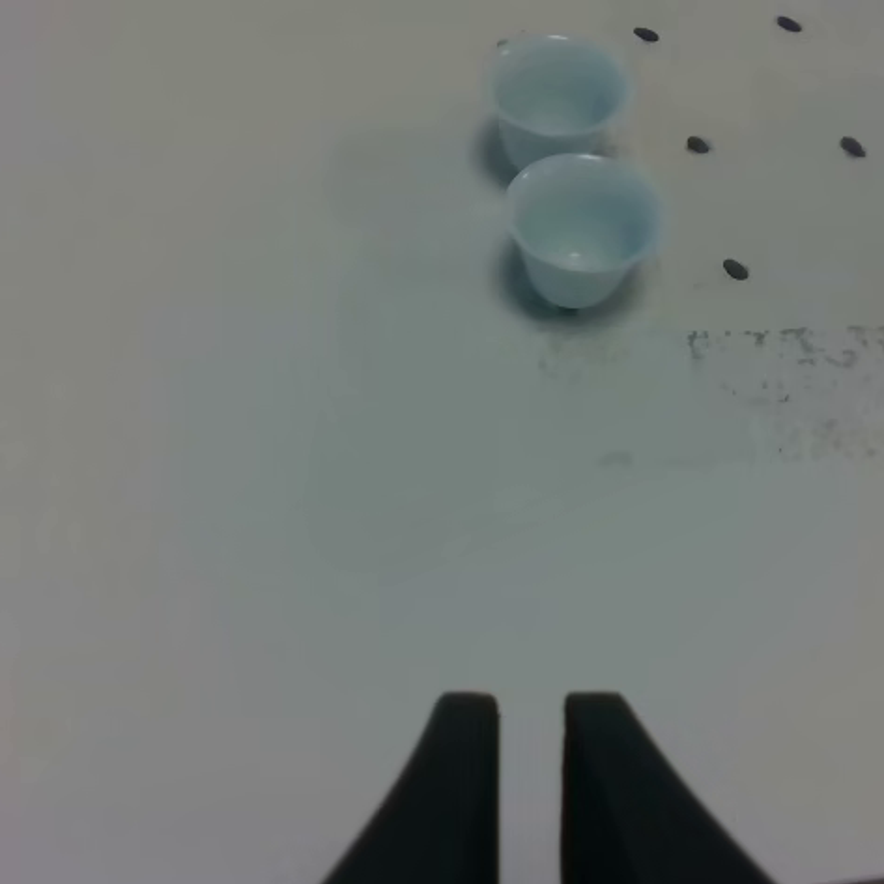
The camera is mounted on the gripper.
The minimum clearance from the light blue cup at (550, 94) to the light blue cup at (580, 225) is 15 millimetres.
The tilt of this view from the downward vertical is 34°.
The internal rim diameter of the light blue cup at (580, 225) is 53 millimetres.
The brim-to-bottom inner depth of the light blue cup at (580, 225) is 31 millimetres.
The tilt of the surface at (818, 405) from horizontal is 0°.
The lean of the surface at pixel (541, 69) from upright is 28°.
